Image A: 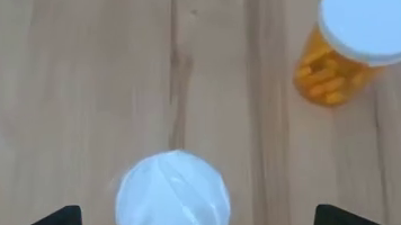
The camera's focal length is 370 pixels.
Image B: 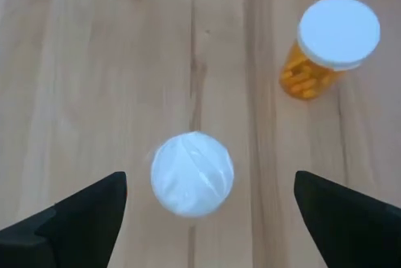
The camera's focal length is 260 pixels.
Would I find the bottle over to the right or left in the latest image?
right

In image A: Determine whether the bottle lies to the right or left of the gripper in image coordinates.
right

